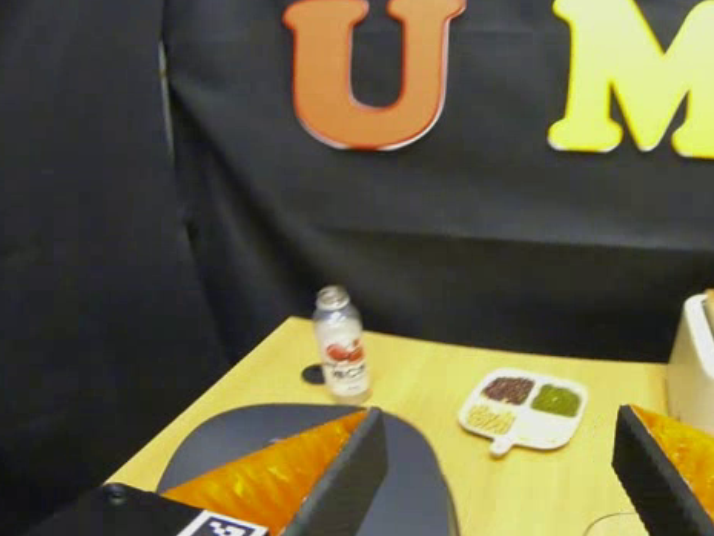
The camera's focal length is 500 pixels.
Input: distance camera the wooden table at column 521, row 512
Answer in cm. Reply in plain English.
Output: That's 46.2 cm.
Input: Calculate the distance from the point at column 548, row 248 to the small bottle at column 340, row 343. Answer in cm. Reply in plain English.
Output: Close to 39.3 cm.
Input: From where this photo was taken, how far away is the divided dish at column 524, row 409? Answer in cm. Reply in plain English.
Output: Roughly 60.7 cm.
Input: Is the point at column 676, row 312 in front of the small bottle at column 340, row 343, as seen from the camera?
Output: no
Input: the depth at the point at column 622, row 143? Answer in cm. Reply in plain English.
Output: The depth is 65.9 cm.
